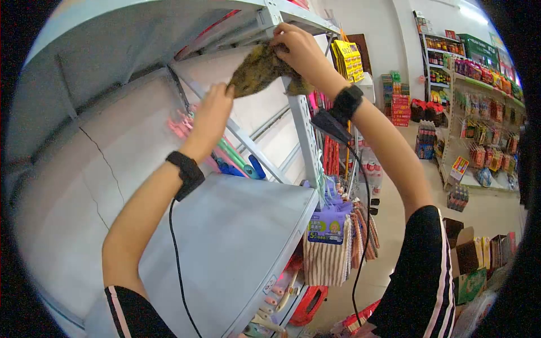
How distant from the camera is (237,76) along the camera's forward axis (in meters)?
0.328

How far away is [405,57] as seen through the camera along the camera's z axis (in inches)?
90.28

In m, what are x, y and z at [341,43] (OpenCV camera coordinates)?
(0.521, -0.865, 0.921)

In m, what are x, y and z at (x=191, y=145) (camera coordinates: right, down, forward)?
(-0.119, -0.031, 0.247)

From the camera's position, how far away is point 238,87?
340 millimetres

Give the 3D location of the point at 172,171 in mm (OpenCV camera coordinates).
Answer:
(-140, 9, 225)

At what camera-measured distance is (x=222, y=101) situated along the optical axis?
280 millimetres

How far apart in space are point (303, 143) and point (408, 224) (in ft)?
0.998

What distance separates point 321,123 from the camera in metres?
0.252

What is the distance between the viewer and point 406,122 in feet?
9.049

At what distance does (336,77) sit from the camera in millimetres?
226

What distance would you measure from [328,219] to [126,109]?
2.837 feet

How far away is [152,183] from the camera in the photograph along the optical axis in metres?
0.208

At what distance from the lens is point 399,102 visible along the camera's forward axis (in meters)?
2.701
